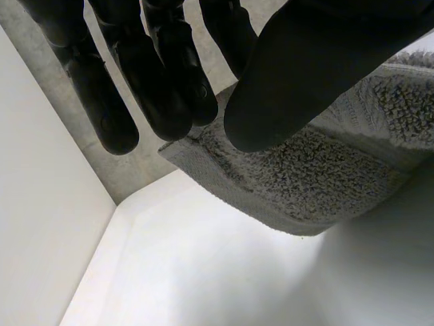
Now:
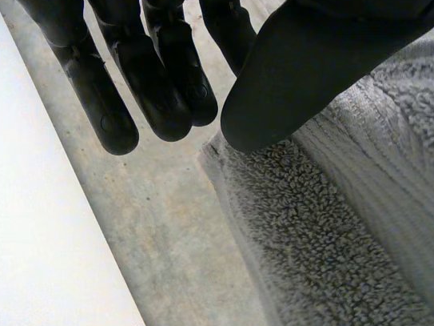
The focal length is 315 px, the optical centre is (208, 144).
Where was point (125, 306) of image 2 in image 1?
[25, 82]
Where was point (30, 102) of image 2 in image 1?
out of view
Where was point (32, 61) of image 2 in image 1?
out of view
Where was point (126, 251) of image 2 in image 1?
[23, 31]
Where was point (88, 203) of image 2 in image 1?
out of view
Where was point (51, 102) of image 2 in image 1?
out of view
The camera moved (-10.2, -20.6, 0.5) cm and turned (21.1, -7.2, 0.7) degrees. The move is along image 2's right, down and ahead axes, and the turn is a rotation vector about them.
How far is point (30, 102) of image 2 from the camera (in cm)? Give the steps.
In image 1: out of view, so can't triangulate
Estimated depth ≈ 70.6 cm
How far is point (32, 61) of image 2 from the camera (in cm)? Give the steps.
In image 1: out of view, so can't triangulate
Estimated depth ≈ 75.8 cm
